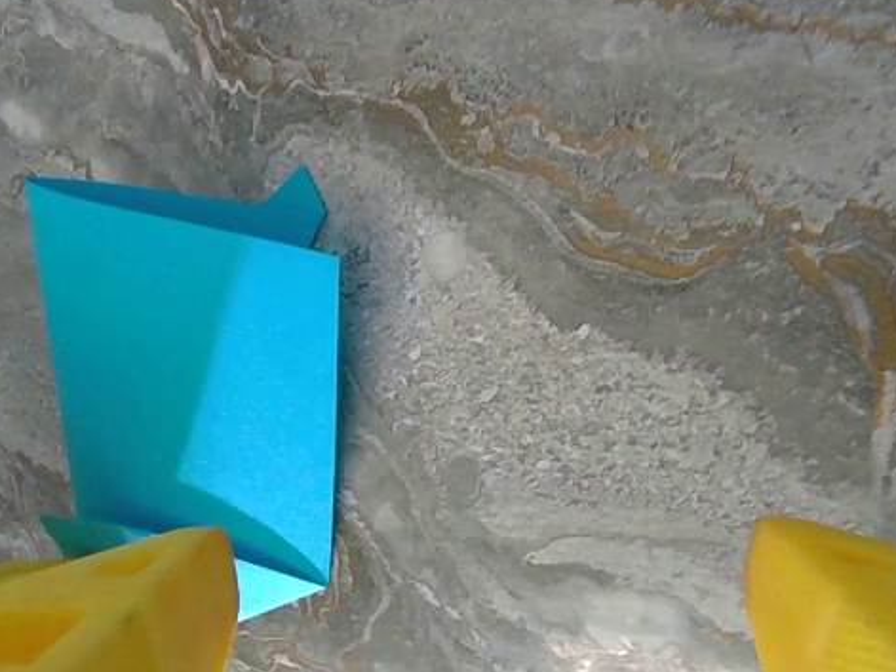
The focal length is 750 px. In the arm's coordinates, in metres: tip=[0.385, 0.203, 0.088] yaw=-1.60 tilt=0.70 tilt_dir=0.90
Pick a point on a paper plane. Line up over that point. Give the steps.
Paper plane: at (191, 307)
Spot straight below the gripper: (681, 435)
Error right in the picture ≈ -0.131 m
Error up in the picture ≈ 0.024 m
Picture right, in the arm's axes = (cos(yaw), sin(yaw)) = (cos(-1.60), sin(-1.60)) = (-0.029, -1.000)
Picture up, in the arm's axes = (-sin(yaw), cos(yaw)) = (1.000, -0.029)
Move = error right · picture right + error up · picture up = -0.131 · (-0.029, -1.000) + 0.024 · (1.000, -0.029) = (0.028, 0.130) m
Target = tip + move = (0.385, 0.203) + (0.028, 0.130) = (0.413, 0.333) m
Distance to move = √(0.028² + 0.130²) = 0.133 m
Lined up before the move (within 0.02 m)? 0.133 ≥ 0.02, so no
